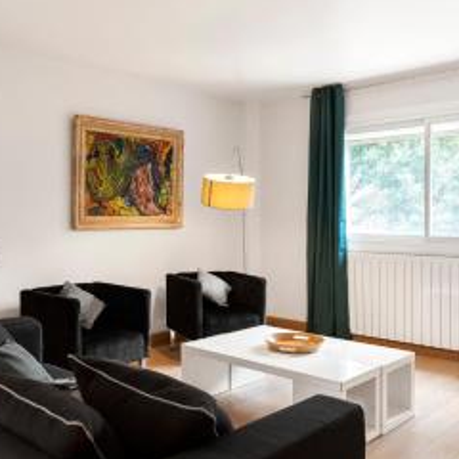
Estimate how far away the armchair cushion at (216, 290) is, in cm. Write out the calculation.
Edge pixels: (197, 279), (228, 296)
Actual size ≈ 30.8 cm
Apparent size = √((228 - 197)² + (296 - 279)²) = 35 px
Focal length ≈ 560 px
Depth = focal length · actual size / apparent size = 560 · 30.8 / 35 = 492.8 cm
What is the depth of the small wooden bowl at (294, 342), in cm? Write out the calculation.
Edge pixels: (266, 342), (323, 342)
Actual size ≈ 34.8 cm
Apparent size = 323 - 266 = 57 px
Depth = focal length · actual size / apparent size = 560 · 34.8 / 57 = 341.9 cm
